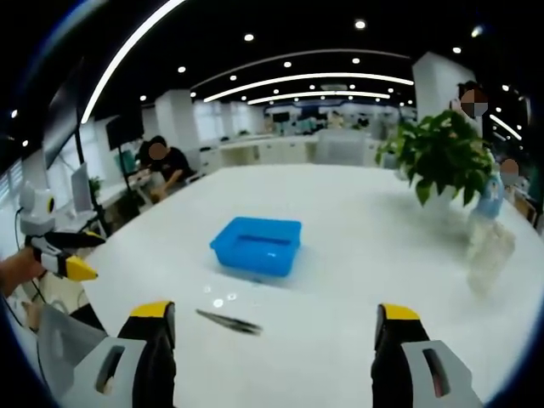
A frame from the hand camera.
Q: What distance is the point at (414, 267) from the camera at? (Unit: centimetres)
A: roughly 28.1 centimetres
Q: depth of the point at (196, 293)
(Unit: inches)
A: roughly 11.9 inches
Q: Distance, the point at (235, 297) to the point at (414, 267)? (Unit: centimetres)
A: roughly 36.2 centimetres
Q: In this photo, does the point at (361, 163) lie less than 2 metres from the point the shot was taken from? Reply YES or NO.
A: YES
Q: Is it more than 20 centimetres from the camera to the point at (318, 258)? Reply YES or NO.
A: YES
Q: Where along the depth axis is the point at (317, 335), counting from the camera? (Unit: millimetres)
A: roughly 215 millimetres
